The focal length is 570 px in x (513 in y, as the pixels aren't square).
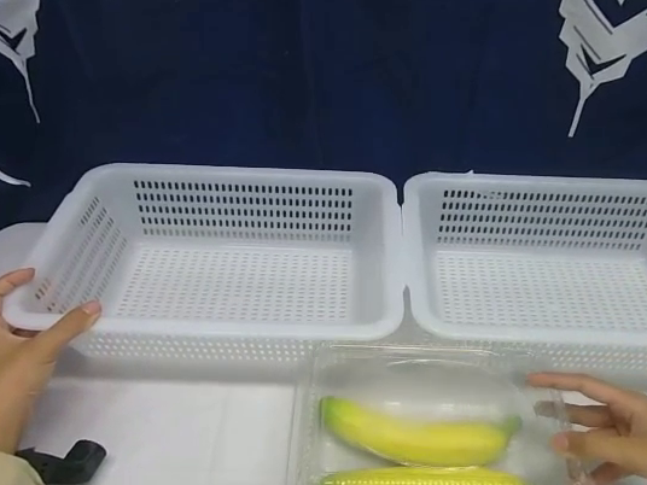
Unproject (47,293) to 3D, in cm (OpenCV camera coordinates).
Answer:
(-25.7, 5.4, 55.0)

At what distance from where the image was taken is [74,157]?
0.674 m

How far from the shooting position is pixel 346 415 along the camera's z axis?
50.0 cm

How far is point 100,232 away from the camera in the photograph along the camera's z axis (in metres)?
0.653

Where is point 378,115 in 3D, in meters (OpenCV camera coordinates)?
(0.059, -0.146, 0.616)

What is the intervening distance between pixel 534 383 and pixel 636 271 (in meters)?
0.325

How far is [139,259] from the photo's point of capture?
2.270 ft

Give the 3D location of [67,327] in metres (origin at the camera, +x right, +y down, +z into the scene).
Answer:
(-0.205, 0.077, 0.470)

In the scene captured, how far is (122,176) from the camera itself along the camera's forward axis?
67.9 centimetres

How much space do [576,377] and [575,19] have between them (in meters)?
0.356

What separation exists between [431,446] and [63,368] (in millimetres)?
358

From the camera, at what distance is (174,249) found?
0.707 meters

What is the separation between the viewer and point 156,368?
1.843 feet

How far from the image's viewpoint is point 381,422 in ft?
1.604

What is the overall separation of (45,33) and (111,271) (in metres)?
0.266

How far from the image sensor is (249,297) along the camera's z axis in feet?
2.119
